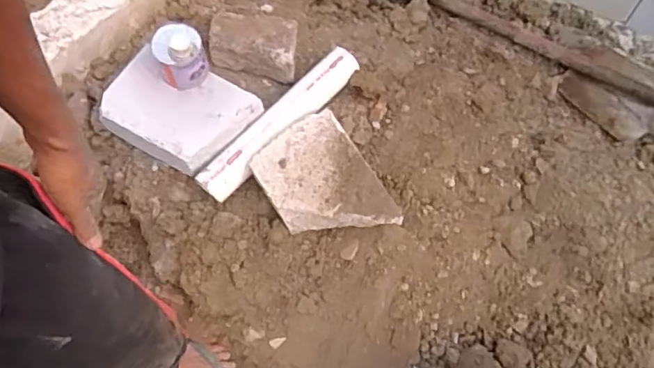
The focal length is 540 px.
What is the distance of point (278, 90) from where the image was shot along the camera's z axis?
4.079 ft

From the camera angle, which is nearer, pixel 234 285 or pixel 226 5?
pixel 234 285

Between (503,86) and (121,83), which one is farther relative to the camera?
(503,86)

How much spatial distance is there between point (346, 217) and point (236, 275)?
10.10 inches

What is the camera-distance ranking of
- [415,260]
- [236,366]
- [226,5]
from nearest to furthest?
[415,260]
[236,366]
[226,5]

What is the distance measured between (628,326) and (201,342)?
0.88 metres

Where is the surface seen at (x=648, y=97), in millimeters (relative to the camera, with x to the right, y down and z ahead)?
(683, -184, 1153)

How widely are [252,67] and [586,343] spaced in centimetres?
90.7

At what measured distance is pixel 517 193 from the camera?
112.1 cm

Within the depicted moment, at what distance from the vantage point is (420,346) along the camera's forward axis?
104.1cm

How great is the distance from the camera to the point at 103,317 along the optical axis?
1.865 feet

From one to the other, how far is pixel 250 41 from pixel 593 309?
90.2 centimetres

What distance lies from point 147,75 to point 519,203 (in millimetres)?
795

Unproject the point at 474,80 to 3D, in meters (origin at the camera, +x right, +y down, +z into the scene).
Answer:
(0.327, -0.230, 1.204)

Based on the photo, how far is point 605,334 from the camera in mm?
1092

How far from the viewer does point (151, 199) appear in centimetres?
112.5

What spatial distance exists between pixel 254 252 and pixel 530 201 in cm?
57.4

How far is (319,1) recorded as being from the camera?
4.452 feet

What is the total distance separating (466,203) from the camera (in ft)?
3.61

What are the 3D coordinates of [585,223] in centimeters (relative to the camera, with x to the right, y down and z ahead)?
(52.6, 8.0, 110.2)

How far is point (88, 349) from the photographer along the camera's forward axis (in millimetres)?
585

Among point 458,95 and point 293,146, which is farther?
point 458,95

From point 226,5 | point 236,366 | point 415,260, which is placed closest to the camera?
point 415,260
